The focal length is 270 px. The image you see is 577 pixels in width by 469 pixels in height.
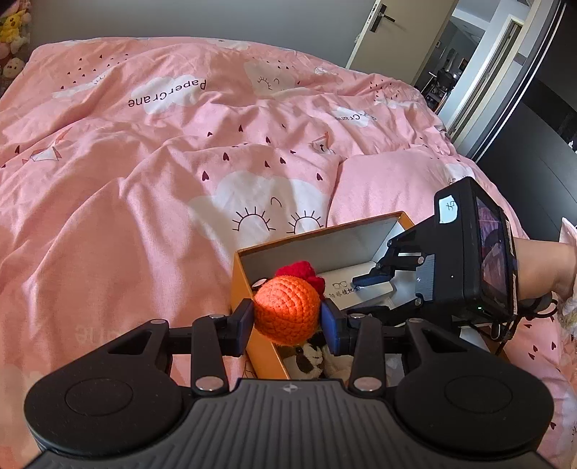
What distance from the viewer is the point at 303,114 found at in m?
0.639

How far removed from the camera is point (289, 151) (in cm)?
50.9

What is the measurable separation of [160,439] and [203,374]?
0.084 ft

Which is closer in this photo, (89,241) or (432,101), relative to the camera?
(89,241)

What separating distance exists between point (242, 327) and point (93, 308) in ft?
0.629

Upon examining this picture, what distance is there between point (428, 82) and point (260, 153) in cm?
479.5

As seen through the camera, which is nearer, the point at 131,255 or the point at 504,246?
the point at 504,246

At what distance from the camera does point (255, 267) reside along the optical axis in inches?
9.98

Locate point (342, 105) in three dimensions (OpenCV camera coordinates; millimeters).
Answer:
(173, -440, 786)

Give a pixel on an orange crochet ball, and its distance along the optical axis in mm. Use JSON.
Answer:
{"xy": [287, 310], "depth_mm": 142}

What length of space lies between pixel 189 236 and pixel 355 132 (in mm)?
554

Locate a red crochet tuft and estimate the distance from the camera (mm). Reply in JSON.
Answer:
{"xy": [299, 271], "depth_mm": 170}

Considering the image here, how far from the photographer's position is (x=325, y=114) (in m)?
0.662

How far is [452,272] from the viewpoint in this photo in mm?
136

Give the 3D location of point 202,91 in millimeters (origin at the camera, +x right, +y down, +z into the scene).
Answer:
(-186, -319, 492)

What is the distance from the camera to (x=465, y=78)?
7.746 ft

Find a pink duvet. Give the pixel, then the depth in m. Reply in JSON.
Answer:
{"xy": [144, 180], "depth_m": 0.308}

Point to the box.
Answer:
(249, 289)

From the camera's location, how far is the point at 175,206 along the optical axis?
1.009 ft

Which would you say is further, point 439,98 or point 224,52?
point 439,98

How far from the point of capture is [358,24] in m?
1.528
